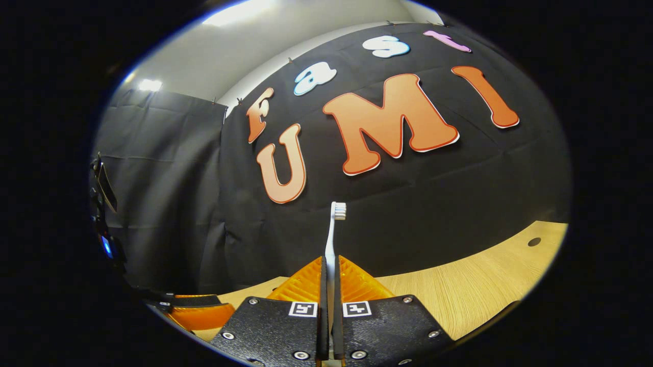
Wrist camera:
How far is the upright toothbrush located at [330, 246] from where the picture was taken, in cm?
15.2 cm

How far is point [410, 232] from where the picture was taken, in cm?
41.3 cm

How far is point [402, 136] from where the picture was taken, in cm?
41.0 cm

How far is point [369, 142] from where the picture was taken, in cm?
46.6 cm

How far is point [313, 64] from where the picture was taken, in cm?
58.1 cm

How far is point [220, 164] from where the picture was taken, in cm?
81.9 cm

